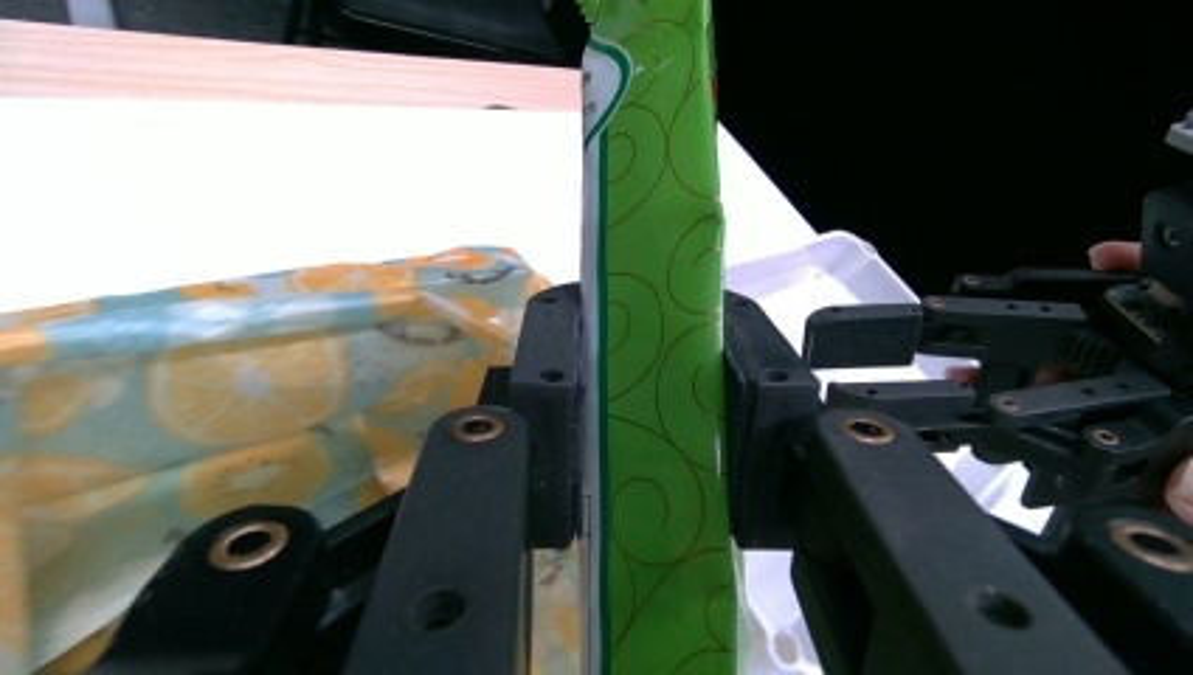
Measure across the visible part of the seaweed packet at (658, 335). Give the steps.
Physical size ≈ 2.0 cm
Endpoints: (586, 336), (722, 335)
Size in pixels = √((722 − 586)² + (336 − 335)²) = 136 px
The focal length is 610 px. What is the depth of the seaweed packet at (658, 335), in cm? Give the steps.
Distance = focal length × physical size / size in pixels = 610 × 2.0 / 136 = 9.0 cm
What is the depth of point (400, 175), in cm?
37.2
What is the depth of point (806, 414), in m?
0.081
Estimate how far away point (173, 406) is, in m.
0.176
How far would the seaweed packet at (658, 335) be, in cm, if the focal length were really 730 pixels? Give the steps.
Distance = focal length × physical size / size in pixels = 730 × 2.0 / 136 = 10.7 cm
